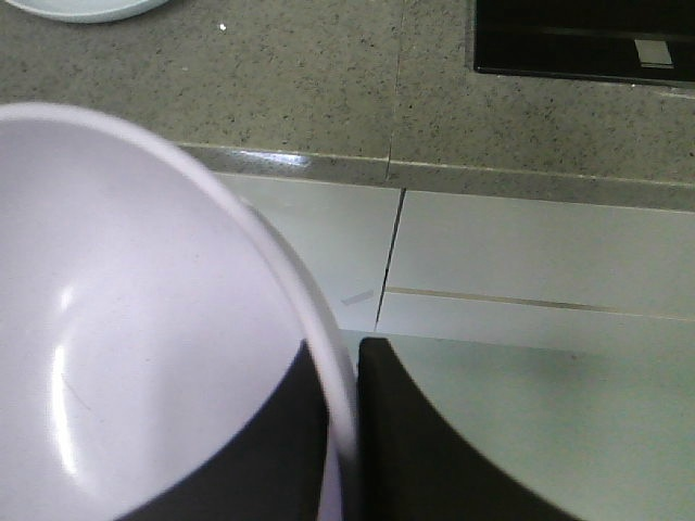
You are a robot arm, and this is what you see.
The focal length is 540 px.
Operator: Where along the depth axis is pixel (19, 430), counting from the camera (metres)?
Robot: Depth: 0.156 metres.
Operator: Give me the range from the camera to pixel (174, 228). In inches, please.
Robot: 6.1 inches, roughly.
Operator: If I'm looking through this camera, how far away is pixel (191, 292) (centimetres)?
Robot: Estimated at 16.1 centimetres.
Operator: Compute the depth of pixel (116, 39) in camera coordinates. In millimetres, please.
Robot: Depth: 446 millimetres.
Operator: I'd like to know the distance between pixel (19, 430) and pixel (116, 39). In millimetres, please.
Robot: Straight line: 378 millimetres.
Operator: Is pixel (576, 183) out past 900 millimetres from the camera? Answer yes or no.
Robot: no
